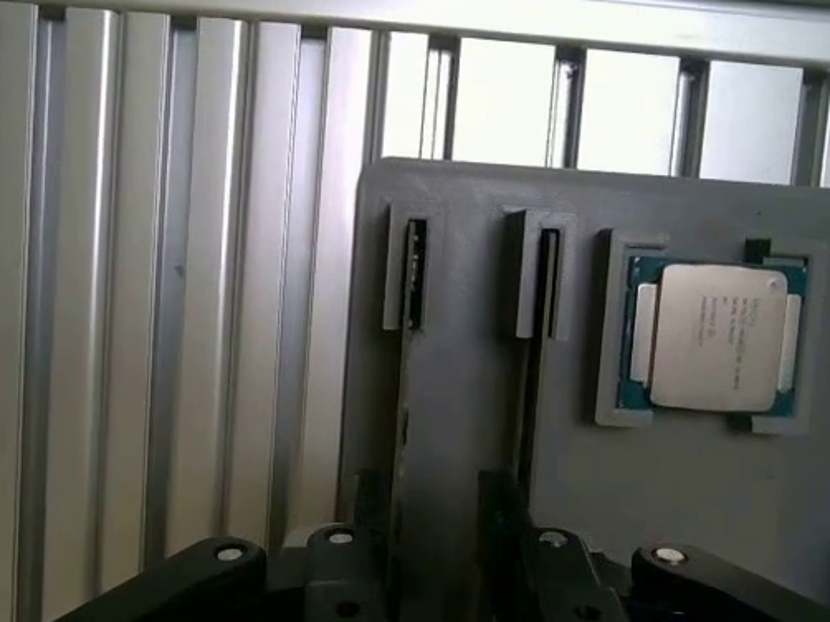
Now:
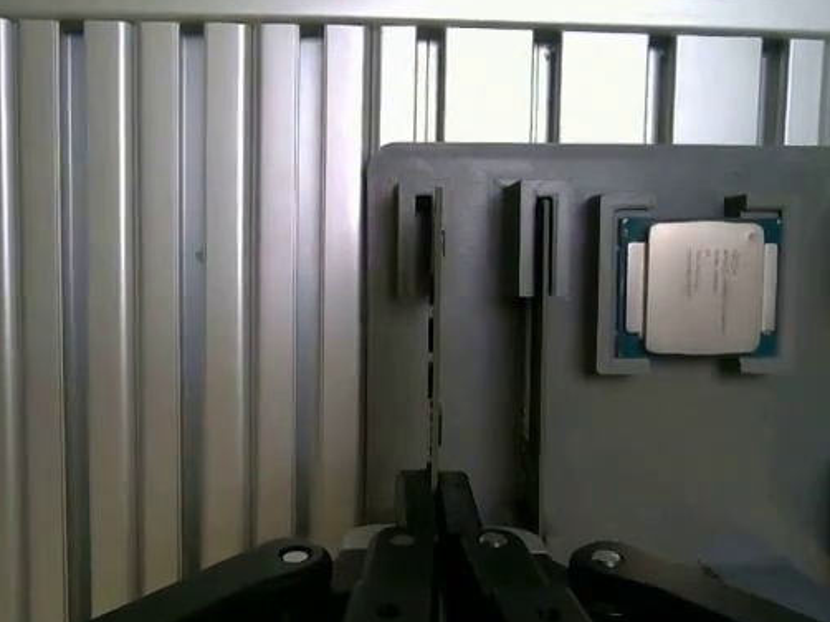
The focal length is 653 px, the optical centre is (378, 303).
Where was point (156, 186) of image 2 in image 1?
[134, 188]
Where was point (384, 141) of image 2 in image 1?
[385, 152]
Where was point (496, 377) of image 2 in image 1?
[487, 419]
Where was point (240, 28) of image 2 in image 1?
[236, 25]
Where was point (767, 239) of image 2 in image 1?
[791, 289]
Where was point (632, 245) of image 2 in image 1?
[643, 286]
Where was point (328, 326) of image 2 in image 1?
[309, 351]
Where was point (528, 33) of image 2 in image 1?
[550, 49]
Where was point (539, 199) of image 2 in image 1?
[545, 231]
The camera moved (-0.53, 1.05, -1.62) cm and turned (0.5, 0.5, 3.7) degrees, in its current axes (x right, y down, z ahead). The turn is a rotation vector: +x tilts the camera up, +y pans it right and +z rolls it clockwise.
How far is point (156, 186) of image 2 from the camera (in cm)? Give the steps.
In image 1: (134, 188)
Lens distortion: small
Without the rotation = (134, 188) rotated by (-0.5, -0.5, -3.7) degrees = (121, 210)
Disparity in x = 121 - 156 = -35 px
Pixels from centre = 121 - 378 = -257 px
Depth = (focal length * move right - pixels from centre * move ahead) / disparity = (653 * (-0.53) - (-257) * (-1.62)) / (-35) = (-346.09 - 416.34) / (-35) = -762.43 / (-35) = 21.8 cm
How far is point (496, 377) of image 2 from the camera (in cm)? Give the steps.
In image 1: (487, 419)
Lens distortion: small
Without the rotation = (487, 419) rotated by (-0.5, -0.5, -3.7) degrees = (489, 418)
Disparity in y = 418 - 377 = 41 px
Pixels from centre = 418 - 303 = 115 px
Depth = (focal length * move down - pixels from centre * move ahead) / disparity = (653 * 1.05 - 115 * (-1.62)) / 41 = (685.65 - (-186.3)) / 41 = 871.95 / 41 = 21.3 cm
